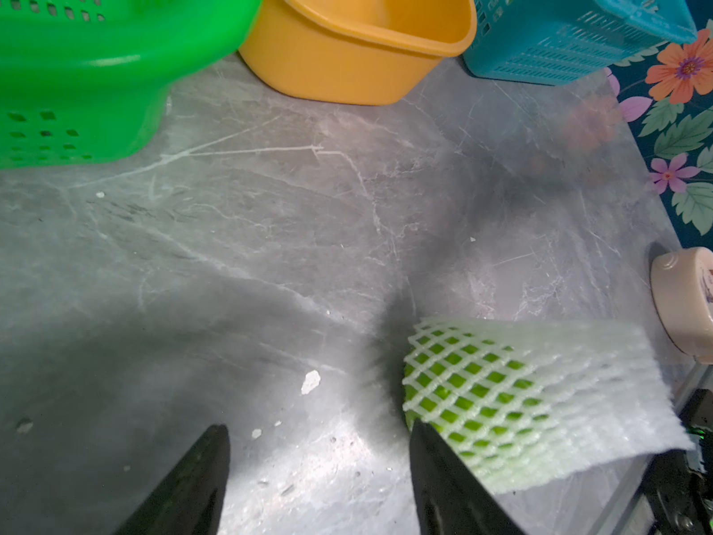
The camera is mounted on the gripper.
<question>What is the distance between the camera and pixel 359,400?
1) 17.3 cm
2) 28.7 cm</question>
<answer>1) 17.3 cm</answer>
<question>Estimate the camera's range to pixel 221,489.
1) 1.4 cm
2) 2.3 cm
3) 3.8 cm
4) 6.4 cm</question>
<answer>4) 6.4 cm</answer>
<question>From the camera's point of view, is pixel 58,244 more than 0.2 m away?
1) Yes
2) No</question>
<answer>2) No</answer>
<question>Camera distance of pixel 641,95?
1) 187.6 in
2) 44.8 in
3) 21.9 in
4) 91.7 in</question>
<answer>3) 21.9 in</answer>
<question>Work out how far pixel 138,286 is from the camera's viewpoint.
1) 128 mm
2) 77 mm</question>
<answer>1) 128 mm</answer>
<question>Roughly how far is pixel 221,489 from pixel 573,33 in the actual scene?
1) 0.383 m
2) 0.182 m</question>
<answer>1) 0.383 m</answer>
